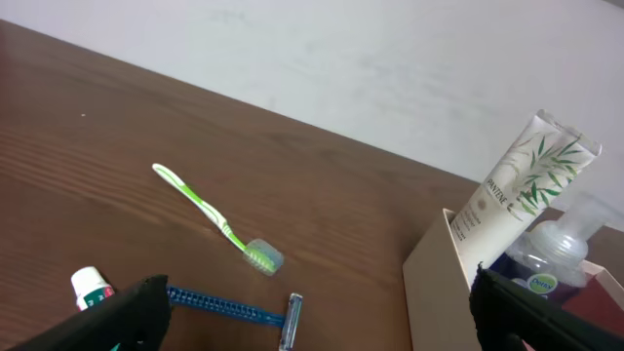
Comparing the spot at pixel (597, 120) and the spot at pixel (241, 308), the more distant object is the spot at pixel (597, 120).
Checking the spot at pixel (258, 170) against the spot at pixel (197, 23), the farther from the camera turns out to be the spot at pixel (197, 23).
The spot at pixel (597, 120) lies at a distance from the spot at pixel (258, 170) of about 61.9 cm.
